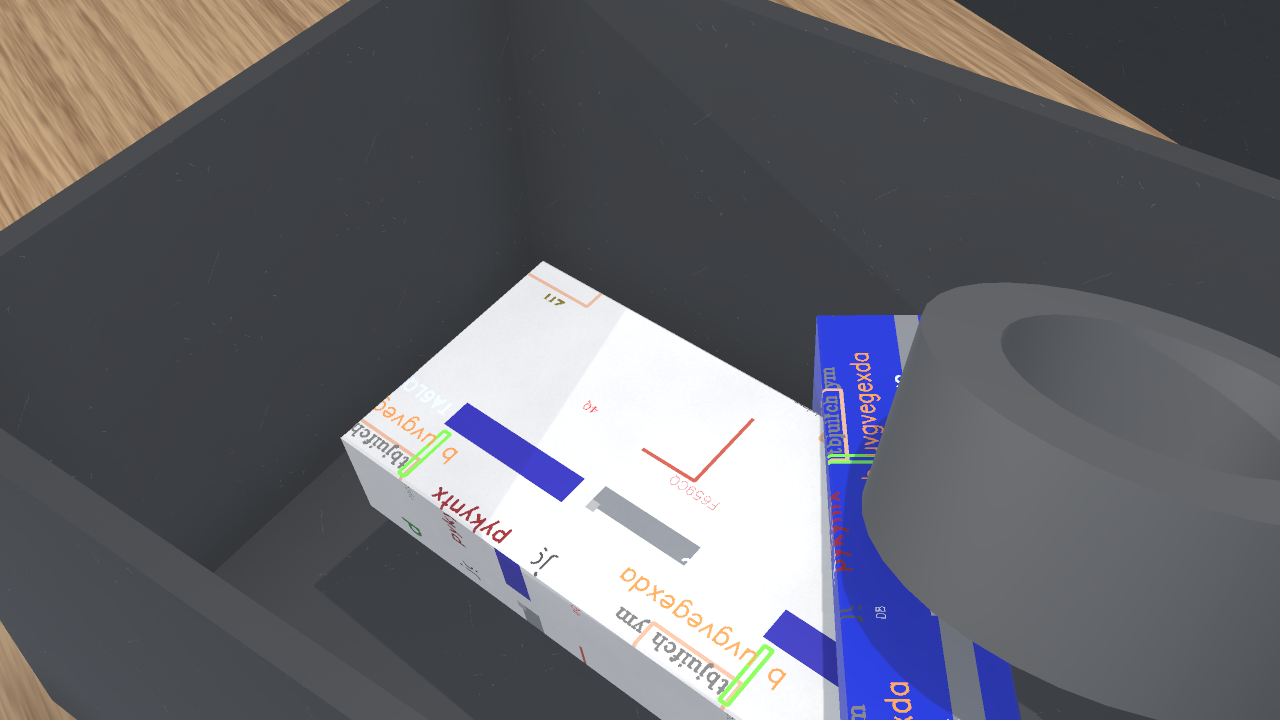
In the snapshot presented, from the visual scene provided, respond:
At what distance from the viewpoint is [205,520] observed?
1.560 feet

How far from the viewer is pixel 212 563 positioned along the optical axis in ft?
1.603

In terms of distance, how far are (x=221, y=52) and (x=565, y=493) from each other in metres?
0.440

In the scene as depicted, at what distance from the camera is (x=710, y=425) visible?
1.288 feet

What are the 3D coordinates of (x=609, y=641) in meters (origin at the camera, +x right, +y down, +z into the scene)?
(-0.008, 0.074, 0.360)

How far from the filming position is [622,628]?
13.89 inches

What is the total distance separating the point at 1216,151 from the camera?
2143 millimetres

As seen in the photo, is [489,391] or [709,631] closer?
[709,631]

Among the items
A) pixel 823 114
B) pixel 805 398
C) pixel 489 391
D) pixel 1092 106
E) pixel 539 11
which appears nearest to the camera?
pixel 489 391

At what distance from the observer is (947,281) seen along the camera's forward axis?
45.3 centimetres

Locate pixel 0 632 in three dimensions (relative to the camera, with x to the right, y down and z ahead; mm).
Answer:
(-223, 95, 479)

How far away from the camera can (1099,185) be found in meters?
0.395

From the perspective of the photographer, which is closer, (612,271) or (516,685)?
(516,685)

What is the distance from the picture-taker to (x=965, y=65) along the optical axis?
2.297ft

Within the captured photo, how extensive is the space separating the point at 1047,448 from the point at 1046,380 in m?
0.083

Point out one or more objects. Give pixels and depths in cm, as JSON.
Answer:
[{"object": "box", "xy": [621, 500], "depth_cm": 37.9}]

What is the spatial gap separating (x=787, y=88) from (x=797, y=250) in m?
0.066

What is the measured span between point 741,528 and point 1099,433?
0.116 metres
